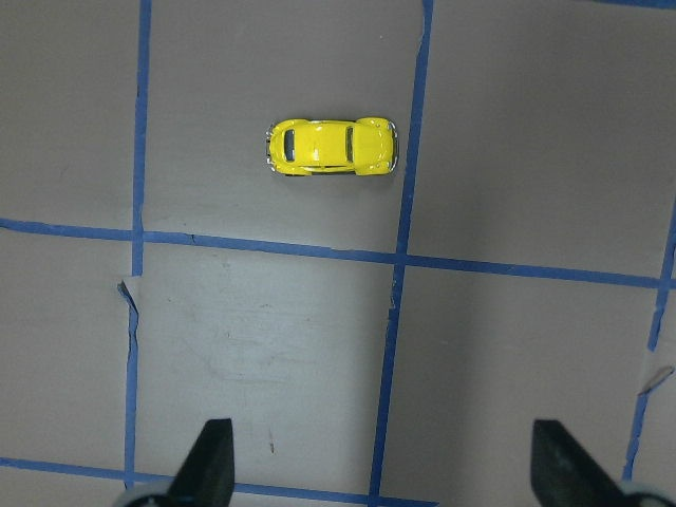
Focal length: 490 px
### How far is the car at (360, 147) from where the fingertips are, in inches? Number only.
11.2

